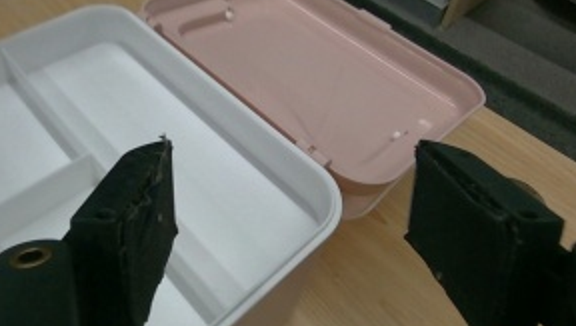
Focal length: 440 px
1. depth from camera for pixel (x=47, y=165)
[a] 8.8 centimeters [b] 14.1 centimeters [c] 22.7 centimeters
[c] 22.7 centimeters
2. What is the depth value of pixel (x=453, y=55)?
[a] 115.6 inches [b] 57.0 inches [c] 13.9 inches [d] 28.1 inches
[b] 57.0 inches
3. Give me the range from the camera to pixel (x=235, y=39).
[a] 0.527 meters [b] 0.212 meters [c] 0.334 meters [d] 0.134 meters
[c] 0.334 meters
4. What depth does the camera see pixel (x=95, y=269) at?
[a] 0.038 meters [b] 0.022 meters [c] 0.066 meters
[c] 0.066 meters
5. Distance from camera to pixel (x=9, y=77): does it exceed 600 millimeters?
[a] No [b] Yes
[a] No
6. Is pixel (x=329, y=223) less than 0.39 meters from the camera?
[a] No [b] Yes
[b] Yes
